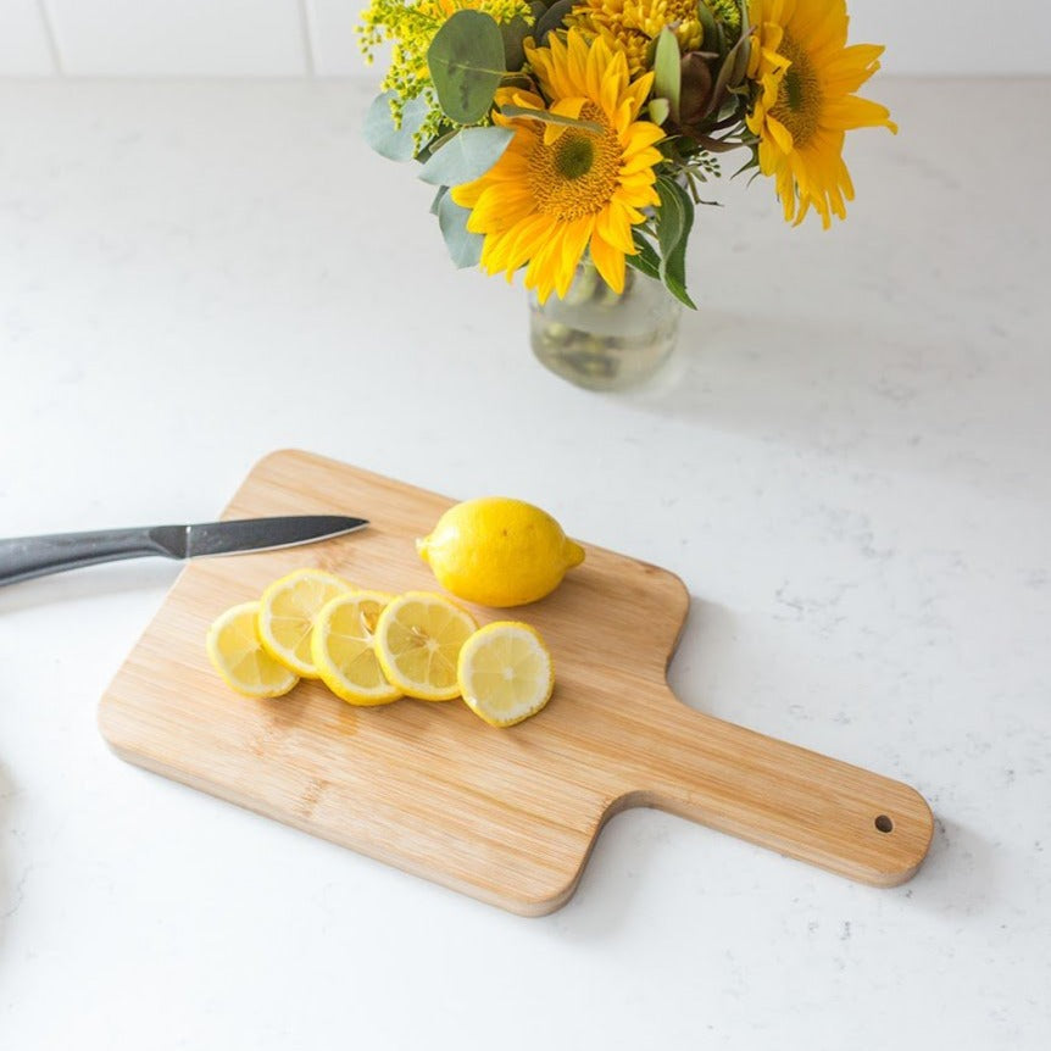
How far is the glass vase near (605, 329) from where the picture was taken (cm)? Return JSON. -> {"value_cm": 116.5}
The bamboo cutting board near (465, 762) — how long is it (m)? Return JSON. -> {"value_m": 0.392}
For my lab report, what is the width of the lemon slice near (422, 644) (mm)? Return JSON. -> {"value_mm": 53}
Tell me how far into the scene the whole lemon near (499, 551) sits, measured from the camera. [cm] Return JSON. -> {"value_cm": 104.8}
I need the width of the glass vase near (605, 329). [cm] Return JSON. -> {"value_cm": 8.2}
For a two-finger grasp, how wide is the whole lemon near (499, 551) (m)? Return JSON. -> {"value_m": 0.054}
